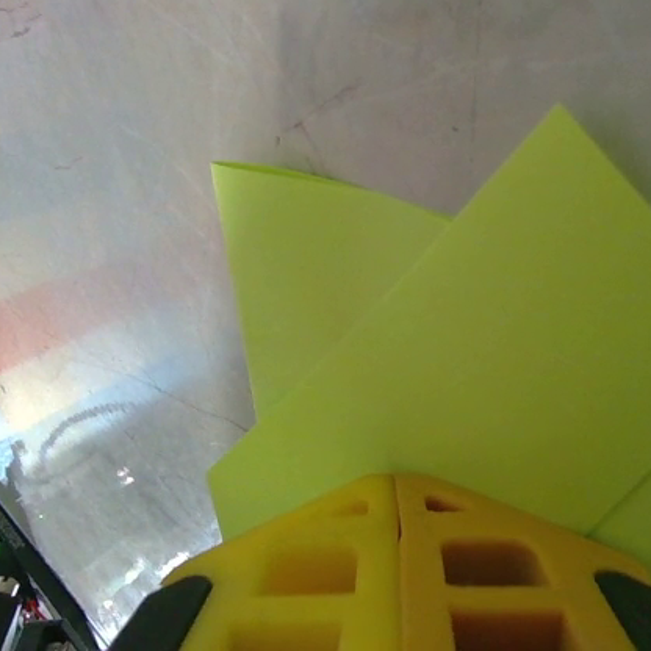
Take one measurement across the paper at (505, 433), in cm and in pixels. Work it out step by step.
Real span ~ 3.6 cm
Edge pixels: (376, 306), (595, 522)
Span in the image = sqrt((595 - 376)**2 + (522 - 306)**2) = 308 px
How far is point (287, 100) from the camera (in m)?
0.08
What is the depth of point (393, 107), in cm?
6.6
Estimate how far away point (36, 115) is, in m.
0.13
